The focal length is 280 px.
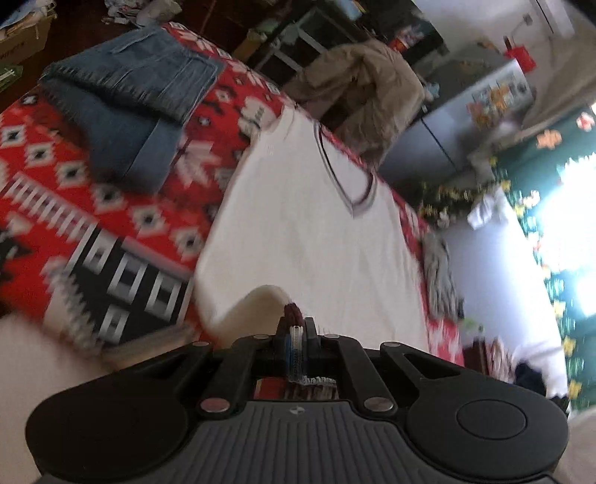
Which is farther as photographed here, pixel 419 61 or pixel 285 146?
pixel 419 61

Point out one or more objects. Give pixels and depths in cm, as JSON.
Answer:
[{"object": "blanket", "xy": [67, 194], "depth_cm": 16.4}, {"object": "white shirt", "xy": [317, 231], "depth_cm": 36.7}]

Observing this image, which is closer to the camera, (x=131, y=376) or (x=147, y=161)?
(x=131, y=376)

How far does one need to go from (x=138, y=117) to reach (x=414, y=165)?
1801 mm

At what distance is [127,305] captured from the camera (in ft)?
0.578

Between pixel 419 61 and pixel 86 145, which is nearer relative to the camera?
pixel 86 145

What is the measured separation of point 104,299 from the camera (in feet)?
0.540

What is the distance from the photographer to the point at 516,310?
3.324 ft

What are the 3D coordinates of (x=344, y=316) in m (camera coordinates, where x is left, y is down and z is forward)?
(-0.056, 0.070, 0.335)

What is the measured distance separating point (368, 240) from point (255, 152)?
9.50 inches

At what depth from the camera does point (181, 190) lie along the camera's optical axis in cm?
25.2

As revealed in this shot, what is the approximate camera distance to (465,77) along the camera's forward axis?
3.962 ft

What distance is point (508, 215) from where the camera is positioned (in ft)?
3.927

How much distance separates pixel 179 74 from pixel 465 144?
180.8 cm

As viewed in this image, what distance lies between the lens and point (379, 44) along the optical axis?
2.773 feet

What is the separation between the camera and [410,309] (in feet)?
1.536

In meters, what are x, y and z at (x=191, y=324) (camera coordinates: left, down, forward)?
(0.086, 0.052, 0.208)

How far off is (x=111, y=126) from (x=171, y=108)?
0.065 m
